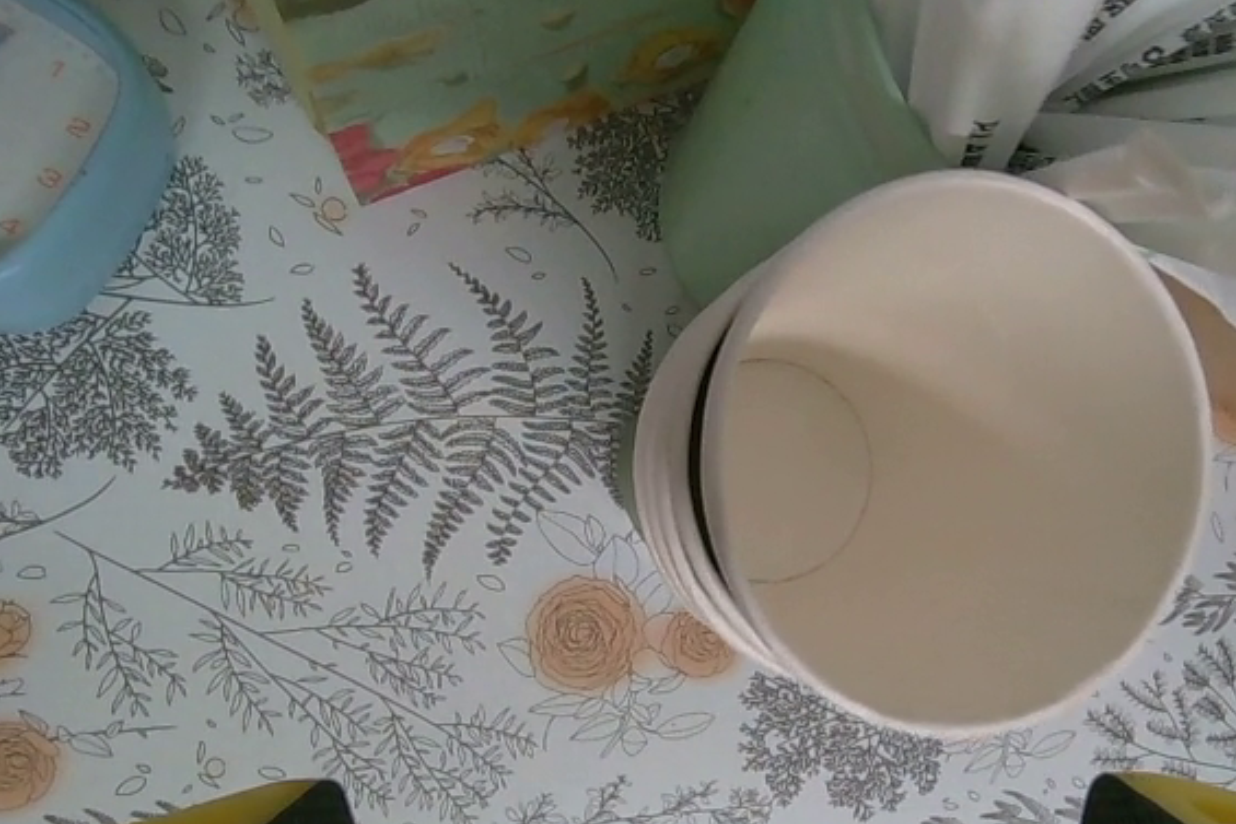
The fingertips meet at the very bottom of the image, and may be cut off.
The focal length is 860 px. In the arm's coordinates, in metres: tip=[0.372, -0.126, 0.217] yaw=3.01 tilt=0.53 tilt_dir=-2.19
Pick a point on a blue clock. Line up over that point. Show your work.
Blue clock: pixel (84, 136)
Spot straight below the gripper: (552, 615)
Offset right in the image ≈ -0.127 m
Offset up in the image ≈ 0.138 m
Image right, in the arm's axes = (cos(yaw), sin(yaw)) = (cos(3.01), sin(3.01)) = (-0.991, 0.131)
Image up, in the arm's axes = (-sin(yaw), cos(yaw)) = (-0.131, -0.991)
Move = offset right × image right + offset up × image up = -0.127 × (-0.991, 0.131) + 0.138 × (-0.131, -0.991) = (0.108, -0.153) m
New position = tip + move = (0.372, -0.126) + (0.108, -0.153) = (0.480, -0.279) m
Distance to move = √(0.108² + (-0.153)²) = 0.187 m
Lined up already (within 0.02 m)? 0.187 ≥ 0.02, so no
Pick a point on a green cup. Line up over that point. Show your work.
Green cup: pixel (803, 125)
Spot straight below the gripper: (552, 615)
Offset right in the image ≈ 0.042 m
Offset up in the image ≈ 0.116 m
Image right, in the arm's axes = (cos(yaw), sin(yaw)) = (cos(3.01), sin(3.01)) = (-0.991, 0.131)
Image up, in the arm's axes = (-sin(yaw), cos(yaw)) = (-0.131, -0.991)
Move = offset right × image right + offset up × image up = 0.042 × (-0.991, 0.131) + 0.116 × (-0.131, -0.991) = (-0.057, -0.109) m
New position = tip + move = (0.372, -0.126) + (-0.057, -0.109) = (0.315, -0.235) m
Distance to move = √((-0.057)² + (-0.109)²) = 0.123 m
Lined up already (within 0.02 m)? 0.123 ≥ 0.02, so no
